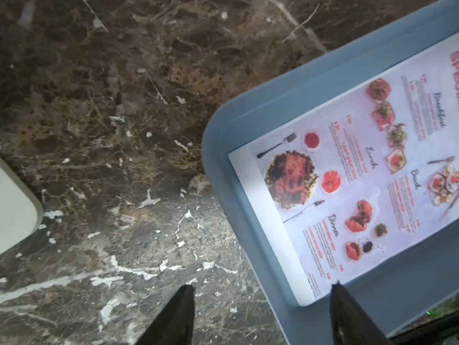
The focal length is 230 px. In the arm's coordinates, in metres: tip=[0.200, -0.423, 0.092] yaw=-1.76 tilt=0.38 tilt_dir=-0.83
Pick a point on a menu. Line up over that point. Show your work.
Menu: at (361, 177)
Going straight down, the gripper lands at: (245, 250)
Gap right in the picture ≈ 0.097 m
Gap up in the picture ≈ 0.031 m
Picture right, in the arm's axes = (cos(yaw), sin(yaw)) = (cos(-1.76), sin(-1.76)) = (-0.188, -0.982)
Picture up, in the arm's axes = (-sin(yaw), cos(yaw)) = (0.982, -0.188)
Move = gap right · picture right + gap up · picture up = 0.097 · (-0.188, -0.982) + 0.031 · (0.982, -0.188) = (0.012, -0.101) m
New position = tip + move = (0.200, -0.423) + (0.012, -0.101) = (0.212, -0.524) m
Distance to move = √(0.012² + (-0.101)²) = 0.102 m
Lined up already (within 0.02 m)? 0.102 ≥ 0.02, so no
